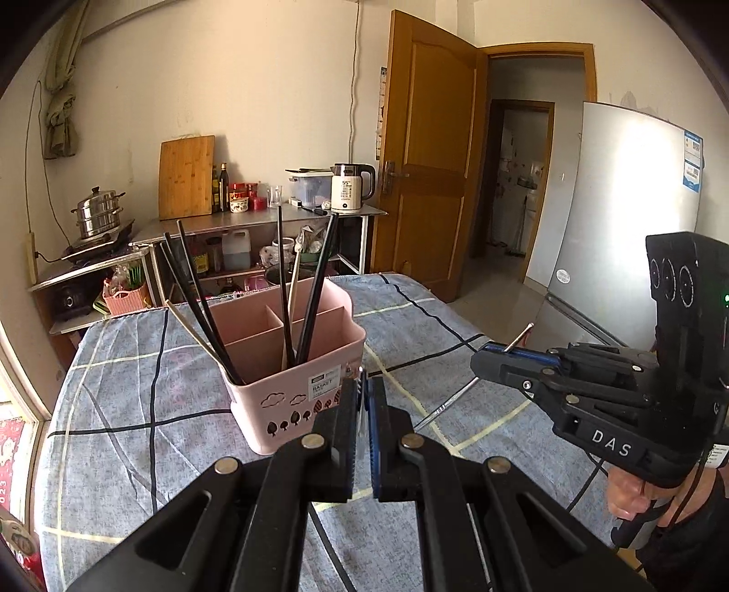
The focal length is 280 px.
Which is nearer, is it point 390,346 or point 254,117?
point 390,346

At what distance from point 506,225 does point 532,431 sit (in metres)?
3.715

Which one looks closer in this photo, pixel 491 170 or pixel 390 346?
pixel 390 346

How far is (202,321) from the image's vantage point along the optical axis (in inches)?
7.05

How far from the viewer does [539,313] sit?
3.034 feet

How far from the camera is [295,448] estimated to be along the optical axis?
0.243ft

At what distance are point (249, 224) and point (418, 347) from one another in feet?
2.986

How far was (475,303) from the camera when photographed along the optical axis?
2130 mm

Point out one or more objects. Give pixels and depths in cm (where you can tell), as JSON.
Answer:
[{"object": "metal chopstick", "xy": [450, 401]}, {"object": "blue checked tablecloth", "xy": [136, 387], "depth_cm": 29.6}, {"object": "steel shelf", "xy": [273, 219]}, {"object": "steamer pot", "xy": [98, 212]}, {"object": "pink compartment basket", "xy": [292, 401], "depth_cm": 25.4}, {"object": "cutting board", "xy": [187, 177], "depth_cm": 110.5}]

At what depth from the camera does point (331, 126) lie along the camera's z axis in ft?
4.489

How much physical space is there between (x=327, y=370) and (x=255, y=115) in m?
1.521

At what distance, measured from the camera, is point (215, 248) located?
1317 mm

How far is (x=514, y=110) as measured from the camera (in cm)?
226.4

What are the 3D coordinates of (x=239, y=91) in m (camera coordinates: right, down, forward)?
(-0.638, -1.178, 1.033)

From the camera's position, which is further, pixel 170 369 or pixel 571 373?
pixel 170 369

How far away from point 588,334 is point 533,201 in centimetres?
334.3

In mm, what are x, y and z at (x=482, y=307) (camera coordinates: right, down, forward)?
(977, -49, 2093)

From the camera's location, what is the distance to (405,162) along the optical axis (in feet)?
4.350
